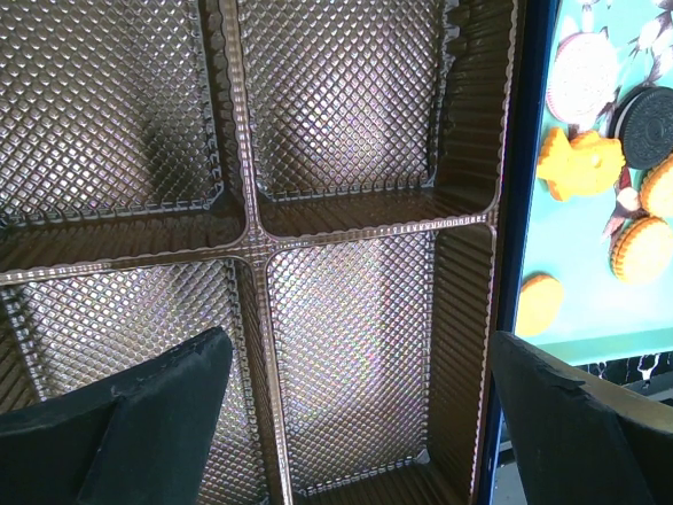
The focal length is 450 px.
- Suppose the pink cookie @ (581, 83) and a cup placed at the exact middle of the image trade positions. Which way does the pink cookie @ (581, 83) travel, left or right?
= left
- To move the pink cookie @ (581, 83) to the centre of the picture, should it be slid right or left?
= left
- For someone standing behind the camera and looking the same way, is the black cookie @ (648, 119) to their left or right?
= right
